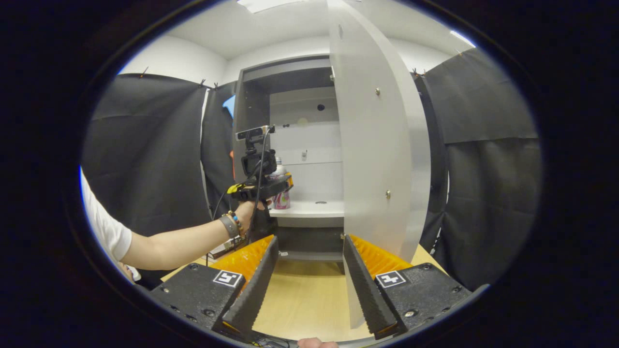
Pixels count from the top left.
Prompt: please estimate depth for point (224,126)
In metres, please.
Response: 0.998 m

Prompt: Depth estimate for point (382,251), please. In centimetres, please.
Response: 9.9 cm

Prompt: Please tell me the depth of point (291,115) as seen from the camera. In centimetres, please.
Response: 72.4 cm

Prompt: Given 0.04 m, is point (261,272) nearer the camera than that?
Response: no

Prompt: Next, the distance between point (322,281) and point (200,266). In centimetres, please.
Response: 58.1 cm

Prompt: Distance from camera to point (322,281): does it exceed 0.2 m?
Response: yes

